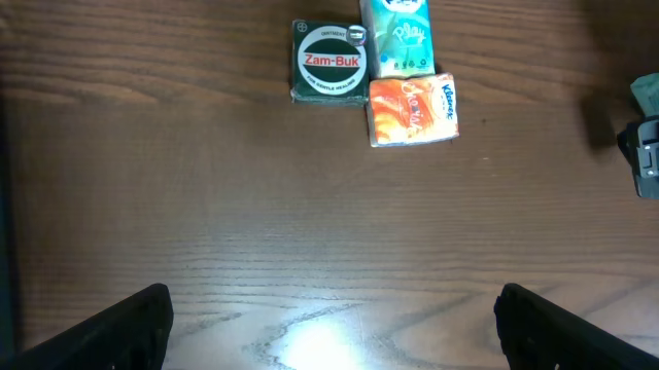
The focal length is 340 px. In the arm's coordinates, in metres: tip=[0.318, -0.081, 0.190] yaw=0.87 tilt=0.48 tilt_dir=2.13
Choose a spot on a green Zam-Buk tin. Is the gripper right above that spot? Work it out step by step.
Green Zam-Buk tin: pixel (331, 67)
Spot straight below the gripper: (295, 223)
Offset right in the picture: about 0.026 m
Offset up in the picture: about 0.129 m
Picture right, in the arm's axes = (cos(yaw), sin(yaw)) = (cos(0.87), sin(0.87)) = (0.645, 0.764)
Picture up, in the arm's axes = (-sin(yaw), cos(yaw)) = (-0.764, 0.645)
Move = offset right * picture right + offset up * picture up = 0.026 * (0.645, 0.764) + 0.129 * (-0.764, 0.645) = (-0.082, 0.103) m
New position = tip + move = (0.318, -0.081) + (-0.082, 0.103) = (0.236, 0.022) m
Length of the move = sqrt((-0.082)^2 + 0.103^2) = 0.132 m
Lined up (within 0.02 m)? 0.132 >= 0.02, so no
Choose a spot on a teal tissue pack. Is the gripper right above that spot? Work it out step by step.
Teal tissue pack: pixel (396, 19)
Spot straight below the gripper: (295, 223)
Offset right in the picture: about 0.077 m
Offset up in the picture: about 0.169 m
Picture right, in the arm's axes = (cos(yaw), sin(yaw)) = (cos(0.87), sin(0.87)) = (0.645, 0.764)
Picture up, in the arm's axes = (-sin(yaw), cos(yaw)) = (-0.764, 0.645)
Move = offset right * picture right + offset up * picture up = 0.077 * (0.645, 0.764) + 0.169 * (-0.764, 0.645) = (-0.079, 0.168) m
New position = tip + move = (0.318, -0.081) + (-0.079, 0.168) = (0.239, 0.087) m
Length of the move = sqrt((-0.079)^2 + 0.168^2) = 0.186 m
Lined up (within 0.02 m)? 0.186 >= 0.02, so no
